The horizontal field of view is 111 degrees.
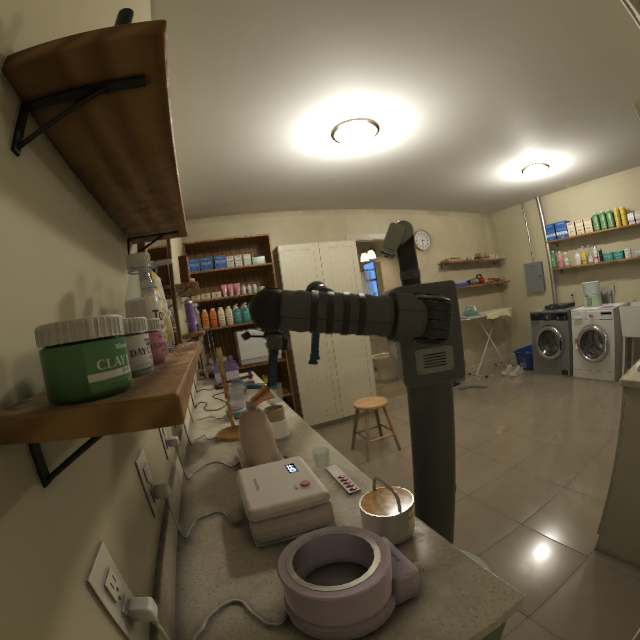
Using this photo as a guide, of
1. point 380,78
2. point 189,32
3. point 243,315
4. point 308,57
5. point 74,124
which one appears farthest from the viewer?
point 243,315

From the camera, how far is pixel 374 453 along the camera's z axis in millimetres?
2604

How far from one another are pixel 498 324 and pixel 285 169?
163.63 inches

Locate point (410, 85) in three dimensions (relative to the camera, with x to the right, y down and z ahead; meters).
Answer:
(0.507, -1.314, 1.472)

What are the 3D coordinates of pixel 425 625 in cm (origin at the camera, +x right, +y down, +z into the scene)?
(13.5, 39.1, 27.7)

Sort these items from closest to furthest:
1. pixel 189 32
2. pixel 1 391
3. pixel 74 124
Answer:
1. pixel 1 391
2. pixel 74 124
3. pixel 189 32

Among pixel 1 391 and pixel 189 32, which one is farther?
pixel 189 32

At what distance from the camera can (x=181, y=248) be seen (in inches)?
122.54

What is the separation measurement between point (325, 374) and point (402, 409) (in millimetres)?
1037

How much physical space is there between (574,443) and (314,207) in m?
3.527

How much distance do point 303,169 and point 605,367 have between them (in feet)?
12.680

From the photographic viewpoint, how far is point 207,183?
248.2 cm

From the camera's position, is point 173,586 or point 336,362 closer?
point 173,586

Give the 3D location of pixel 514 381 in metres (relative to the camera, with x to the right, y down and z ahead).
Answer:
(2.510, 0.794, 3.691)

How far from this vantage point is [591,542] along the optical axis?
93.1cm

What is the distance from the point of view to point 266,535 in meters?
0.505

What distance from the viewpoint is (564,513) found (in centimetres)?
122.2

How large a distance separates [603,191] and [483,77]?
10.062ft

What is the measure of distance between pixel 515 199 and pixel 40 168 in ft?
16.757

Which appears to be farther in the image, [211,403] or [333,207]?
[333,207]

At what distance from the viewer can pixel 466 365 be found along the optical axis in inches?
179.59

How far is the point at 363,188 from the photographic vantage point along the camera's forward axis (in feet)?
10.583

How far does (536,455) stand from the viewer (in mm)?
1908
